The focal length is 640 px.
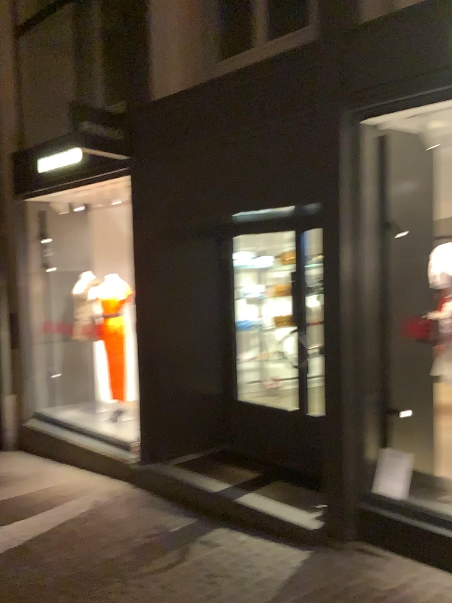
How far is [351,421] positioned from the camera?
423 centimetres

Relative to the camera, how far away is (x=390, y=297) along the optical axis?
14.6 feet

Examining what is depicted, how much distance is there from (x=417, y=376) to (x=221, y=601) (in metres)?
1.98

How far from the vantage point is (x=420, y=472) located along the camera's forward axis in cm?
428

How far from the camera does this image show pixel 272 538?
4370 millimetres

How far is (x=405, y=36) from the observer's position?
12.6 feet

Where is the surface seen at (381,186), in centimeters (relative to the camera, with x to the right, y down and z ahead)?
(102, -75, 427)

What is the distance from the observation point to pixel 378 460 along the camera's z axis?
14.1ft

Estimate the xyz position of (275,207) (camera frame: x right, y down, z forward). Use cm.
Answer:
(37, -70, 484)

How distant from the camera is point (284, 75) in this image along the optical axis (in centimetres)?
461

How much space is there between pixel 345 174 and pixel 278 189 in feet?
2.17

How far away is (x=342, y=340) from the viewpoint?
4.21 meters

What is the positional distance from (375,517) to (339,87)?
2.83 metres

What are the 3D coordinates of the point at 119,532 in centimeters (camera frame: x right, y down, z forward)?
(-78, 170, 466)

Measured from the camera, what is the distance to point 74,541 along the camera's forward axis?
4.55 m

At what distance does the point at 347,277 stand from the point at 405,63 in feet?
4.33
